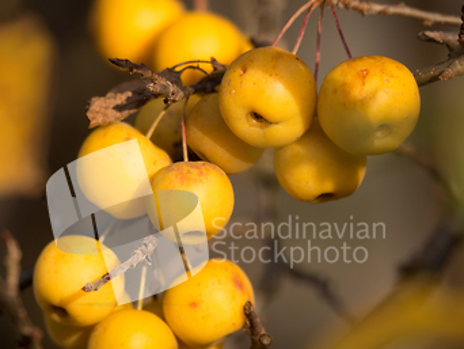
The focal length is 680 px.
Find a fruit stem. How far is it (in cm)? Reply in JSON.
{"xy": [183, 131], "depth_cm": 18.2}
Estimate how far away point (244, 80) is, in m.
0.163
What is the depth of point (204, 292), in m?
0.188
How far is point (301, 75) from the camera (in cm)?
16.5
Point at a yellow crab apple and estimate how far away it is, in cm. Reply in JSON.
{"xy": [369, 105], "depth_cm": 15.5}
